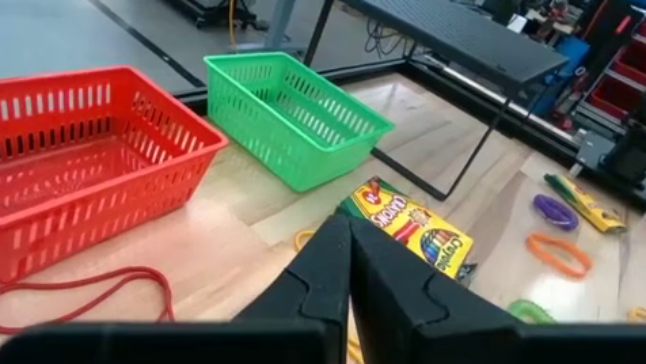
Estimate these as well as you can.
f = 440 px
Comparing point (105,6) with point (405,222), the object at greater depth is point (105,6).
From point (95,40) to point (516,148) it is 227 cm.
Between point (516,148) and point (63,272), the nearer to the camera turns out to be point (63,272).
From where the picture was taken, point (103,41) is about 225 cm away.
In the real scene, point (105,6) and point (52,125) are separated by 281 cm, point to point.
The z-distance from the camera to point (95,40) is 223 cm.
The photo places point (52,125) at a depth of 29 cm.
